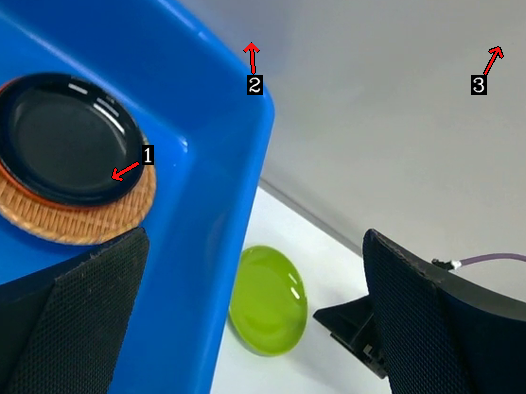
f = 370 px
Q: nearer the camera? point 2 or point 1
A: point 1
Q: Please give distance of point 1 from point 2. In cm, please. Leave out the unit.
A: 22.7
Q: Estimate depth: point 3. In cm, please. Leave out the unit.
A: 40.3
